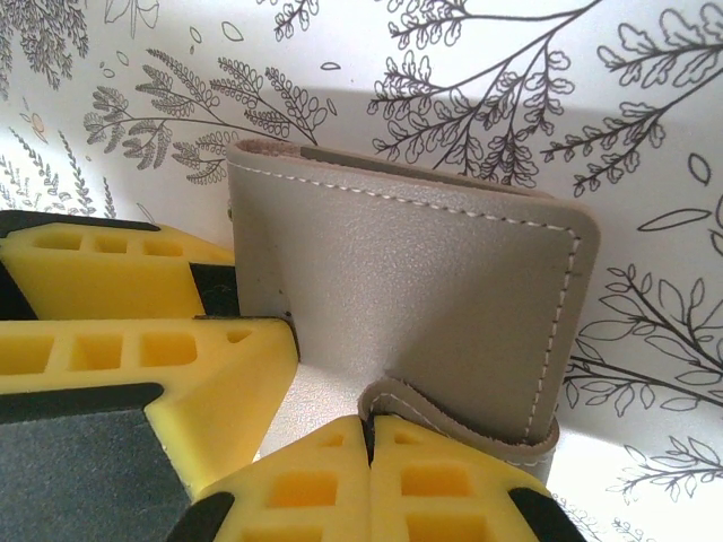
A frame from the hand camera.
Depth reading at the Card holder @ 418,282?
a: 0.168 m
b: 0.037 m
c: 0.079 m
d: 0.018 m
c
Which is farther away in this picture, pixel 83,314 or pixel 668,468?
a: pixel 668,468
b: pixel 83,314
b
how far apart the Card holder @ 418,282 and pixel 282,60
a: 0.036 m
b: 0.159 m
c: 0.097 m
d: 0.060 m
d
